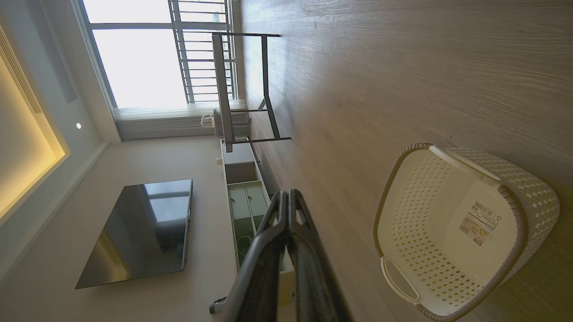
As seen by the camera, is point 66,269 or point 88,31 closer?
point 66,269

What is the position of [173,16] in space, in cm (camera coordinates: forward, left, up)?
(301.2, 156.8, 200.6)

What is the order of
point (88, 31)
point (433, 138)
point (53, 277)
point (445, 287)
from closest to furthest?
point (445, 287), point (433, 138), point (53, 277), point (88, 31)

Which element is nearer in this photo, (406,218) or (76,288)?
(406,218)

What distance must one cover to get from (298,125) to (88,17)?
347.1 centimetres

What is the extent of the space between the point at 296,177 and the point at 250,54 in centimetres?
204.9

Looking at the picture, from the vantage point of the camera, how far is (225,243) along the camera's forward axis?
1953mm

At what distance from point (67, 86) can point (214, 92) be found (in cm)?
187.5

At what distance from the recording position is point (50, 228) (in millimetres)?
1954

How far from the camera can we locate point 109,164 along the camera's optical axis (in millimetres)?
2874

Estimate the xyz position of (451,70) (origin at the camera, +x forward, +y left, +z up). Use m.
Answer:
(0.446, -0.344, 0.186)

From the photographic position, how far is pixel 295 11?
1255 mm

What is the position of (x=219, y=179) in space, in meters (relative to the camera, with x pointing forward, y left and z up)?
(2.720, 0.813, -0.242)

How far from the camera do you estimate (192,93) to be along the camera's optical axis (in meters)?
3.596

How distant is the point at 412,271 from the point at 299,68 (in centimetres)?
115.1

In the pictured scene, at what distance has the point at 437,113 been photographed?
489mm

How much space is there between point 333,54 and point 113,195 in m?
2.674

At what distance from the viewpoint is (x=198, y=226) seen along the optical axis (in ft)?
6.876

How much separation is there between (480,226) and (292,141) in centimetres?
121.5

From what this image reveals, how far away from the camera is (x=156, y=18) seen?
299.3 cm

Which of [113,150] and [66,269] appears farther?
[113,150]

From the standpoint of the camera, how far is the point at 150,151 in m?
3.175

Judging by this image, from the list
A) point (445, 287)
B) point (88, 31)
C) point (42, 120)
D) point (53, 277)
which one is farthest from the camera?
point (88, 31)
